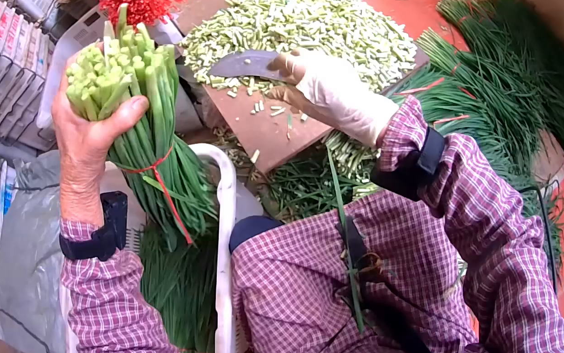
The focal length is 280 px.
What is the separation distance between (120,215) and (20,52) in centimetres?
133.2

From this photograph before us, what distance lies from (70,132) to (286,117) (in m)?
0.355

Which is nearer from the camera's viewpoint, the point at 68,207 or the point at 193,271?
the point at 68,207

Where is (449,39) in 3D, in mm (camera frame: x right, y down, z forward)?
(700, -515, 868)

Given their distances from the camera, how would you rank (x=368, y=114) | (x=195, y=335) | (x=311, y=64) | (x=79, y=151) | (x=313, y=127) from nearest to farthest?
1. (x=79, y=151)
2. (x=368, y=114)
3. (x=311, y=64)
4. (x=313, y=127)
5. (x=195, y=335)

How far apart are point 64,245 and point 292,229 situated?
33.5cm

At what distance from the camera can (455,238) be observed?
286 millimetres

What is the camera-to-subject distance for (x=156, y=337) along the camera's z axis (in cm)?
27.5

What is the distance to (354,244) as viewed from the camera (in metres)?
0.485

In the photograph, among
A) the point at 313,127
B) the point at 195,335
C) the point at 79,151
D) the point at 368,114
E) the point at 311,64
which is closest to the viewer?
the point at 79,151

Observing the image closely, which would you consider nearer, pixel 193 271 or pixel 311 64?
pixel 311 64

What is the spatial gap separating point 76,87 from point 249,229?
0.353 m

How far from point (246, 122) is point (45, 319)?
76.3 cm

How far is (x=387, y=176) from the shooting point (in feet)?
1.019

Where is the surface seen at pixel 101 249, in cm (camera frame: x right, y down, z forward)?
(-17.9, 7.7, 23.2)

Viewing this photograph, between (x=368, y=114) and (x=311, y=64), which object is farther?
(x=311, y=64)

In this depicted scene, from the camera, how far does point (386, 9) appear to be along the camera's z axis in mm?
988

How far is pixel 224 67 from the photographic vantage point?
1.749 ft

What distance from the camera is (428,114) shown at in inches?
24.58

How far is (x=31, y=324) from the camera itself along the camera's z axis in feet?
1.576

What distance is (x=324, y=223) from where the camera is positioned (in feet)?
1.603

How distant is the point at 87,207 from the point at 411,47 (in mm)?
605

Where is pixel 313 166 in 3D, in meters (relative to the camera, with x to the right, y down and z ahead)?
(0.086, -0.027, 0.768)
